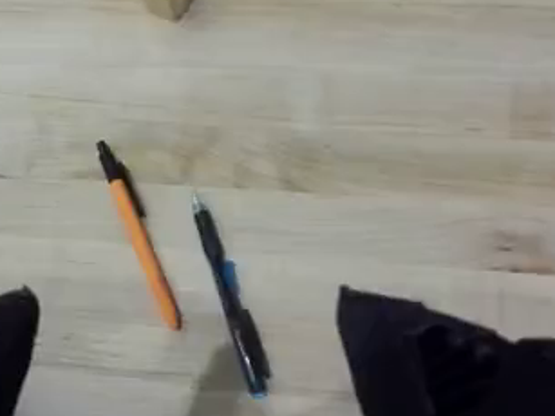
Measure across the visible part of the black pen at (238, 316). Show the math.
Real size ≈ 13.3 cm
Edge pixels: (203, 204), (263, 394)
Size in pixels = √((263 − 203)² + (394 − 204)²) = 199 px
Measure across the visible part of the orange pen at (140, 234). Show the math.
Real size ≈ 14.7 cm
Edge pixels: (102, 141), (179, 328)
Size in pixels = √((179 − 102)² + (328 − 141)²) = 202 px
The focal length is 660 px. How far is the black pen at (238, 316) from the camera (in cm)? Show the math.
Distance from the camera = focal length × real size / size in pixels = 660 × 13.3 / 199 = 44.1 cm
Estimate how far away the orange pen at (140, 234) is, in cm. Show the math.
Distance from the camera = focal length × real size / size in pixels = 660 × 14.7 / 202 = 48.0 cm
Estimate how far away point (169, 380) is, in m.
0.44
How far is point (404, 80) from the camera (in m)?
0.46
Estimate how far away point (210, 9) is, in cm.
49.5
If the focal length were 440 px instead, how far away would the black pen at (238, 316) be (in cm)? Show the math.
Distance from the camera = focal length × real size / size in pixels = 440 × 13.3 / 199 = 29.4 cm
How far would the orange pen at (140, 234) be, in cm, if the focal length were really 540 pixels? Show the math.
Distance from the camera = focal length × real size / size in pixels = 540 × 14.7 / 202 = 39.3 cm
